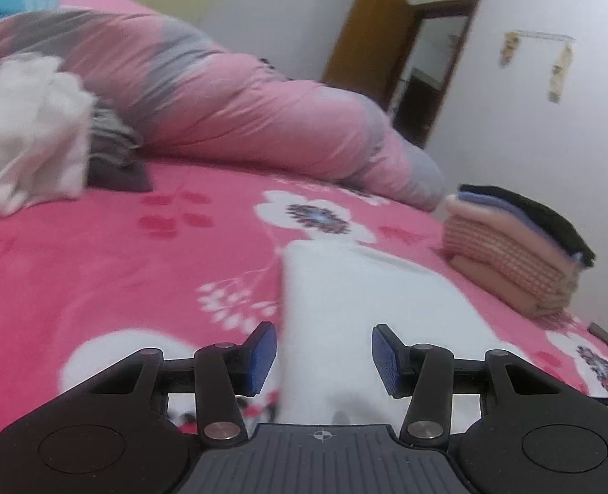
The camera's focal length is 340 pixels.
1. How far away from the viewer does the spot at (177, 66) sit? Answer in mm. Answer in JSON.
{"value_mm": 533}
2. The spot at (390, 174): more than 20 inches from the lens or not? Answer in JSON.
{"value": true}
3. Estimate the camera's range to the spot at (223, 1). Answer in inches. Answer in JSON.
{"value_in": 78.3}
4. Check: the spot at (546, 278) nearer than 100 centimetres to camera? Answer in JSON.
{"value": true}
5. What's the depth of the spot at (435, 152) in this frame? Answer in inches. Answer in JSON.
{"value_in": 81.1}
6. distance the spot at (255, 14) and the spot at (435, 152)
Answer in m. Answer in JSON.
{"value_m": 1.657}
